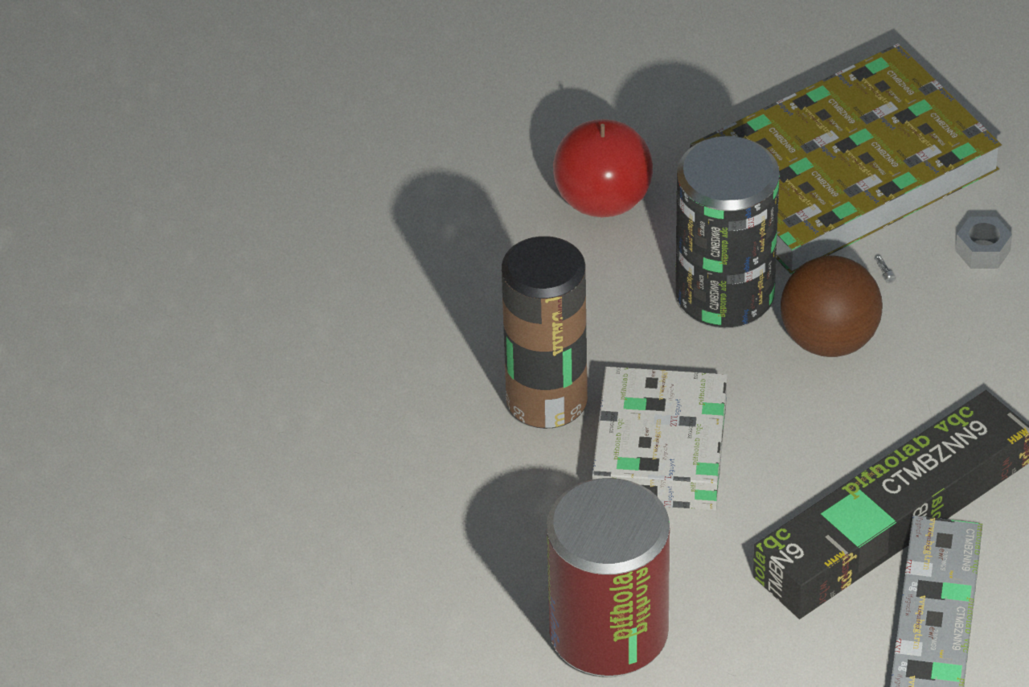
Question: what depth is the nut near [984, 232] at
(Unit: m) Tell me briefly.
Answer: Maybe 2.67 m.

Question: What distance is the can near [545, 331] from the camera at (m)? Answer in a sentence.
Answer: It's roughly 2.49 m from the lens.

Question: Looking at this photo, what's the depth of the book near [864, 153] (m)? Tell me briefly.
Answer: 2.69 m or so.

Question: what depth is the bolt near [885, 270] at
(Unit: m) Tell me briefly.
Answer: 2.65 m.

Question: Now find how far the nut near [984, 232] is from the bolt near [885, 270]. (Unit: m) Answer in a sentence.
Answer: My estimate is 0.08 m.

